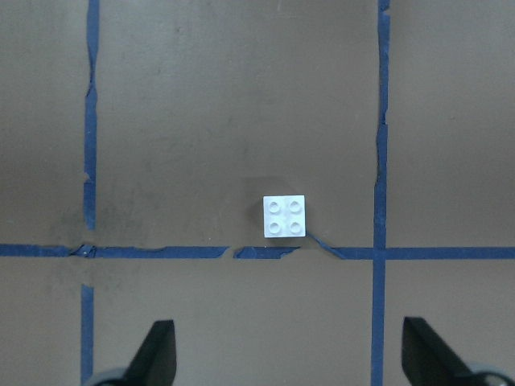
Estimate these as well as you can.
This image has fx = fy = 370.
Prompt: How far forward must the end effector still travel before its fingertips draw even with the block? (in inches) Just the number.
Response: 5.0

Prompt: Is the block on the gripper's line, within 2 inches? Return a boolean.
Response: True

